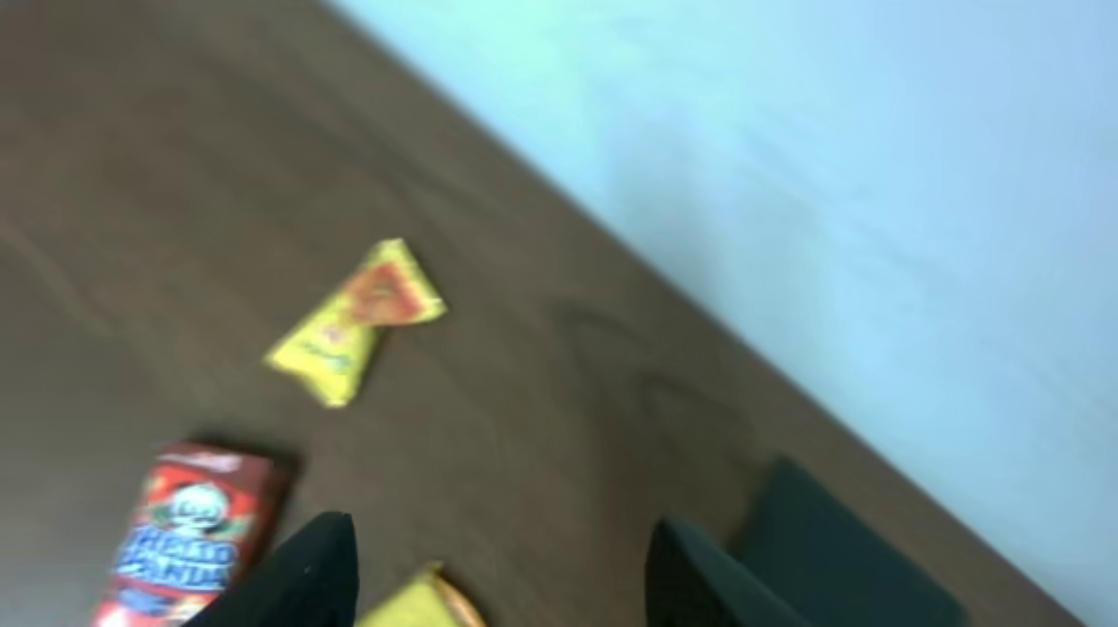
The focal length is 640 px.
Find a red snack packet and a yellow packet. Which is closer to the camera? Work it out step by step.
Red snack packet: pixel (204, 516), depth ~ 36.4 cm
Yellow packet: pixel (386, 297), depth ~ 46.4 cm
Compare the depths: 36.4 < 46.4
Answer: red snack packet
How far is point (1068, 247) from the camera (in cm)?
38.3
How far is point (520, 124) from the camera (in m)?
0.58
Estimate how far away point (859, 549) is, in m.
0.52
